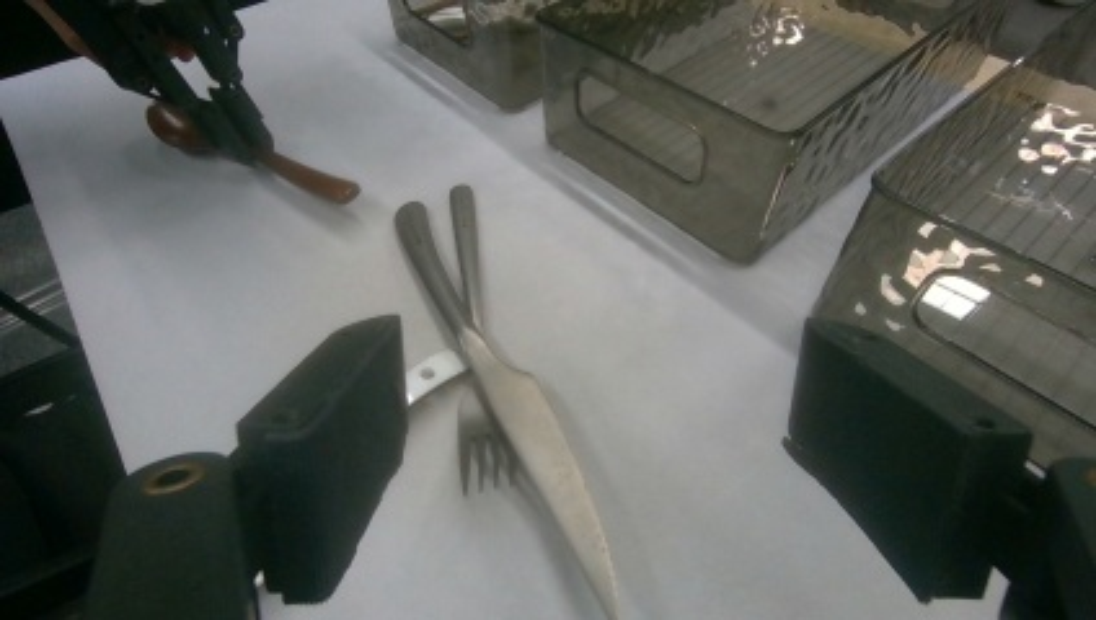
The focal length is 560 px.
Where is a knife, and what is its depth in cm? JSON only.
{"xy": [513, 393], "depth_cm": 22.2}
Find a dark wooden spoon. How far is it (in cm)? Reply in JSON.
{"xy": [171, 127], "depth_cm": 32.3}
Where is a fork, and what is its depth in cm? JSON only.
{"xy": [484, 448], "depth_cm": 22.0}
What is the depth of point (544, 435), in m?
0.208
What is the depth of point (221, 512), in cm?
5.8
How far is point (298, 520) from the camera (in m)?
0.068
